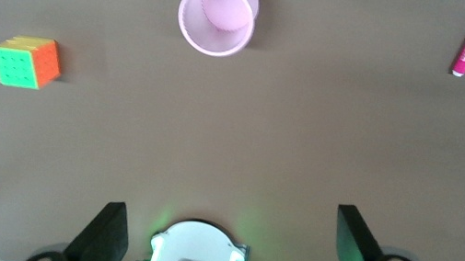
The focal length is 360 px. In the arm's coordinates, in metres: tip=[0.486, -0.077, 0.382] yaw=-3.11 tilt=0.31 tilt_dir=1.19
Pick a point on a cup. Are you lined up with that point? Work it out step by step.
Cup: at (218, 9)
Where the gripper would land: (280, 38)
Gap right in the image ≈ -0.089 m
Gap up in the image ≈ 0.045 m
Image right, in the arm's axes = (cos(yaw), sin(yaw)) = (cos(-3.11), sin(-3.11)) = (-1.000, -0.032)
Image up, in the arm's axes = (-sin(yaw), cos(yaw)) = (0.032, -1.000)
Move = gap right * image right + gap up * image up = -0.089 * (-1.000, -0.032) + 0.045 * (0.032, -1.000) = (0.090, -0.042) m
Goal = tip + move = (0.486, -0.077) + (0.090, -0.042) = (0.576, -0.119) m
Distance to move = sqrt(0.090^2 + (-0.042)^2) = 0.099 m
Lined up (within 0.02 m)? 0.099 >= 0.02, so no
